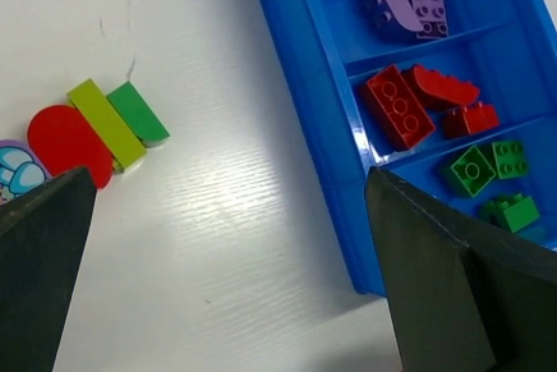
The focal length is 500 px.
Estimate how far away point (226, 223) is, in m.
0.37
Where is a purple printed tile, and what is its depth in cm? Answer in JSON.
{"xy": [8, 170], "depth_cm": 30.9}
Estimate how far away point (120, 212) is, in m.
0.35
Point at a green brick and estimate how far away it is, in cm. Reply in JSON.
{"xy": [470, 173], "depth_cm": 41.5}
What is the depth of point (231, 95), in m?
0.39
